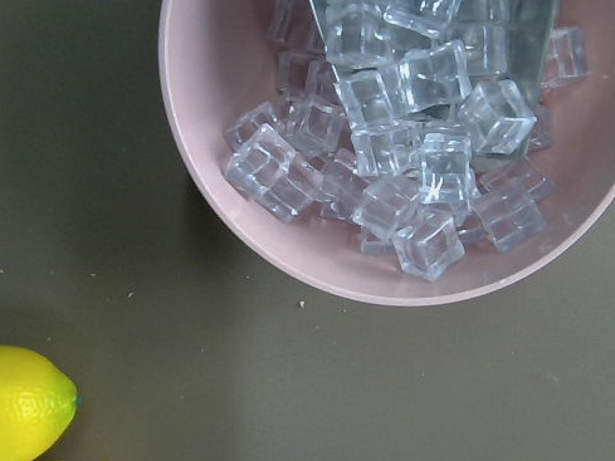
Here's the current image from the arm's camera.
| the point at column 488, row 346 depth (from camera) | 348 mm |
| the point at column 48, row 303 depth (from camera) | 347 mm |
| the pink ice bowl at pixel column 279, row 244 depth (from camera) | 259 mm |
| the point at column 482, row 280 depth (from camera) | 248 mm |
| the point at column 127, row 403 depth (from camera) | 355 mm |
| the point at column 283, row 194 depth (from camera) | 273 mm |
